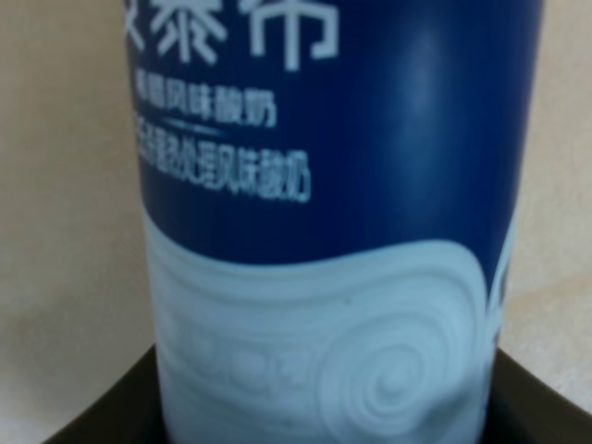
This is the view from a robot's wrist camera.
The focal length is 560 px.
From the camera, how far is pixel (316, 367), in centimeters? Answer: 6.6 cm
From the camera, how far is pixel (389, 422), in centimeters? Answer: 7.0 cm
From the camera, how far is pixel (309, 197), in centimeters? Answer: 6.2 cm
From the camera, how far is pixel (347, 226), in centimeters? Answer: 6.3 cm
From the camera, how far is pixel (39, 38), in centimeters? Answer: 12.8 cm
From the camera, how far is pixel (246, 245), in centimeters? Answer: 6.4 cm
